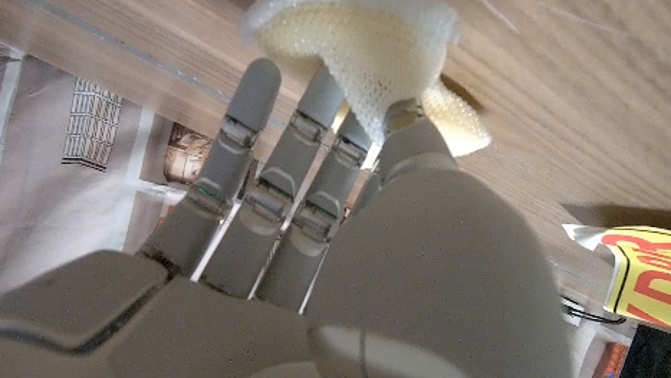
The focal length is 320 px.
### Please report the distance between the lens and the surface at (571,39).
It's about 104 mm away.

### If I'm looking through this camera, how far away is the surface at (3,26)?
320 mm, roughly.

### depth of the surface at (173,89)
The depth is 308 mm.

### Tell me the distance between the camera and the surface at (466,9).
Close to 105 mm.

